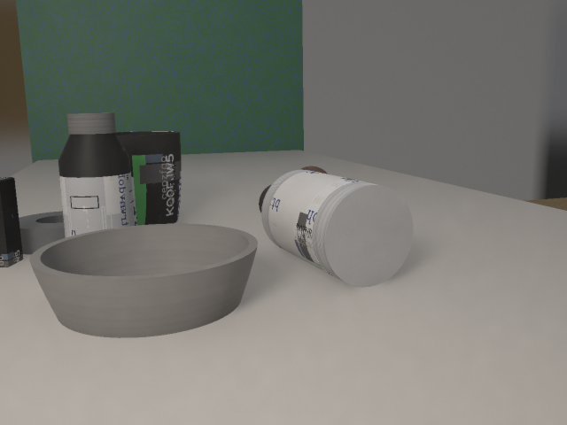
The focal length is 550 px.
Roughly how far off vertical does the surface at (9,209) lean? 0 degrees.
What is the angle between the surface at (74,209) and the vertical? 0 degrees.
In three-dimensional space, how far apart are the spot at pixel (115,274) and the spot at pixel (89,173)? 7 cm.
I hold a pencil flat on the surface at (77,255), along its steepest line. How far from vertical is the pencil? 17 degrees.
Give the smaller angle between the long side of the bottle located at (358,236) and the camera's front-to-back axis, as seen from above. 24 degrees.
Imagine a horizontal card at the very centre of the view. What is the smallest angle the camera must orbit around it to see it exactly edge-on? 11 degrees.
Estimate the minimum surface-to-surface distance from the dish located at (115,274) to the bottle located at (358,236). 3 cm.
